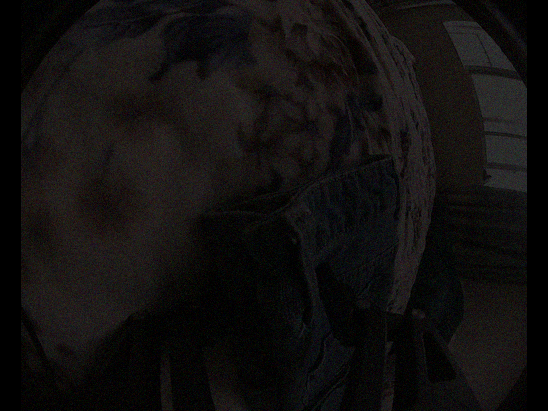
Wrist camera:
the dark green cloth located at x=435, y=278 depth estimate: 77 cm
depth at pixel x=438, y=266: 81 cm
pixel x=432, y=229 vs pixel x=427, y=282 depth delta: 25 cm
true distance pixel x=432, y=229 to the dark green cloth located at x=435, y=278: 37 cm
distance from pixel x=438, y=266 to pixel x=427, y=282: 17 cm
